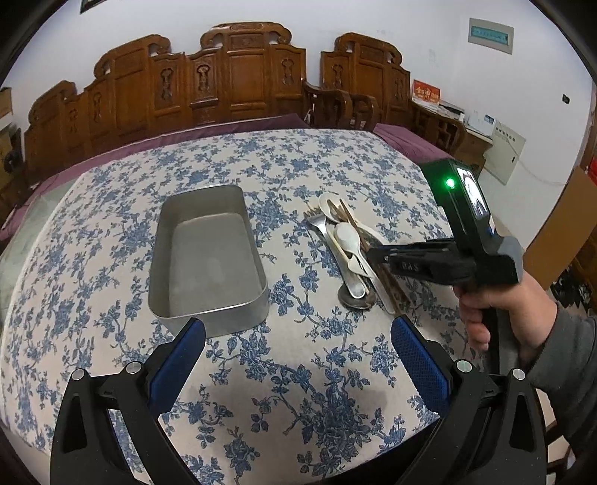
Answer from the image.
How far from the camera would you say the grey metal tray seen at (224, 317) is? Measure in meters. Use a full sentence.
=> The distance from the camera to the grey metal tray seen at (224, 317) is 0.20 m.
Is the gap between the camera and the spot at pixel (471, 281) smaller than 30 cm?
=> Yep.
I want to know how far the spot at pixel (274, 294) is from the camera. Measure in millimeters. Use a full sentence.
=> The spot at pixel (274, 294) is at a depth of 266 mm.
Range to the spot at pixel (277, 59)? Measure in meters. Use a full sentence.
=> The distance between the lens and the spot at pixel (277, 59) is 0.97 m.
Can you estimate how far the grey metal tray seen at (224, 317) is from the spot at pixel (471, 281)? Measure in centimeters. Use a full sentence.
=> The vector from the spot at pixel (471, 281) to the grey metal tray seen at (224, 317) has a length of 23 cm.
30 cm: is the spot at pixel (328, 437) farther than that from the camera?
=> Nope.
